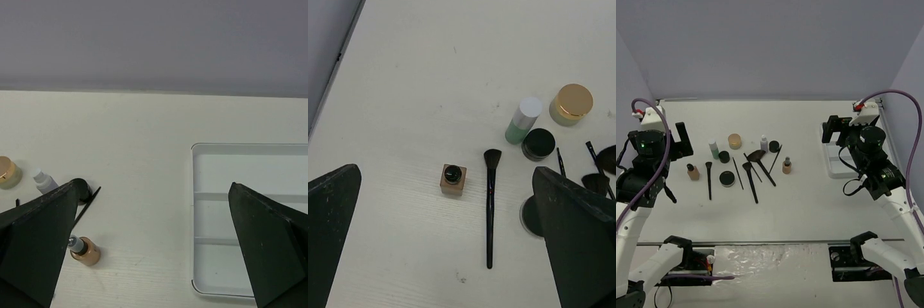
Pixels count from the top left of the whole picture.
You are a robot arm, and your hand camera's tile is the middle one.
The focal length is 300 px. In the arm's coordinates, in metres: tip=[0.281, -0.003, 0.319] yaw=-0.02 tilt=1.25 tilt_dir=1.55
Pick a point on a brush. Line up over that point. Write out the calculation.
Brush: at (489, 209)
Spot straight below the gripper: (448, 222)
Offset right in the picture ≈ 0.061 m
Offset up in the picture ≈ 0.018 m
Picture right, in the arm's axes = (cos(yaw), sin(yaw)) = (cos(-0.02), sin(-0.02)) = (1.000, -0.020)
Picture up, in the arm's axes = (-sin(yaw), cos(yaw)) = (0.020, 1.000)
Move = offset right × picture right + offset up × picture up = 0.061 × (1.000, -0.020) + 0.018 × (0.020, 1.000) = (0.061, 0.017) m
Target = tip + move = (0.281, -0.003) + (0.061, 0.017) = (0.342, 0.014) m
Distance to move = √(0.061² + 0.017²) = 0.063 m
Lined up before the move (within 0.02 m)? 0.063 ≥ 0.02, so no
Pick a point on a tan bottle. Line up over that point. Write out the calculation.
Tan bottle: at (453, 179)
Spot straight below the gripper: (448, 222)
Offset right in the picture ≈ 0.005 m
Offset up in the picture ≈ 0.045 m
Picture right, in the arm's axes = (cos(yaw), sin(yaw)) = (cos(-0.02), sin(-0.02)) = (1.000, -0.020)
Picture up, in the arm's axes = (-sin(yaw), cos(yaw)) = (0.020, 1.000)
Move = offset right × picture right + offset up × picture up = 0.005 × (1.000, -0.020) + 0.045 × (0.020, 1.000) = (0.006, 0.045) m
Target = tip + move = (0.281, -0.003) + (0.006, 0.045) = (0.287, 0.042) m
Distance to move = √(0.006² + 0.045²) = 0.045 m
Lined up before the move (within 0.02 m)? 0.045 ≥ 0.02, so no
